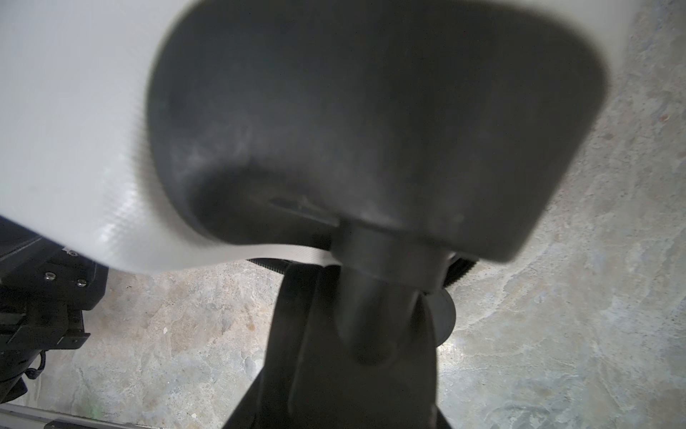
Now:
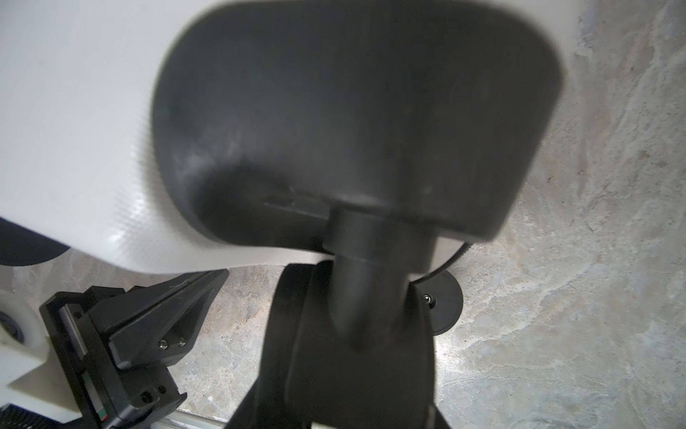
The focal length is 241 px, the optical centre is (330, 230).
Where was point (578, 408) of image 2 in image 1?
[550, 392]
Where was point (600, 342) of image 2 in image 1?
[565, 323]
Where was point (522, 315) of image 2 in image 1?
[487, 302]
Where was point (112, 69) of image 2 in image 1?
out of view
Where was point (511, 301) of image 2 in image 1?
[475, 290]
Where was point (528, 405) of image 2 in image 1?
[501, 393]
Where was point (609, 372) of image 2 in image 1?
[577, 352]
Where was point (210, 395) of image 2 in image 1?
[193, 412]
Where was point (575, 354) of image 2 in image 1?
[542, 337]
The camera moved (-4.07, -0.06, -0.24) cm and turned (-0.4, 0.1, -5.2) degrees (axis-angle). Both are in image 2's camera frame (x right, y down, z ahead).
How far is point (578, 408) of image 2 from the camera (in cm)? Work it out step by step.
Same point in image 1: (550, 392)
Lens distortion: small, but non-square pixels can throw off triangulation
Depth ≈ 20.8 cm
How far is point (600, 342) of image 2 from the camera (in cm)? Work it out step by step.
Same point in image 1: (565, 323)
Lens distortion: small, but non-square pixels can throw off triangulation
Depth ≈ 20.4 cm
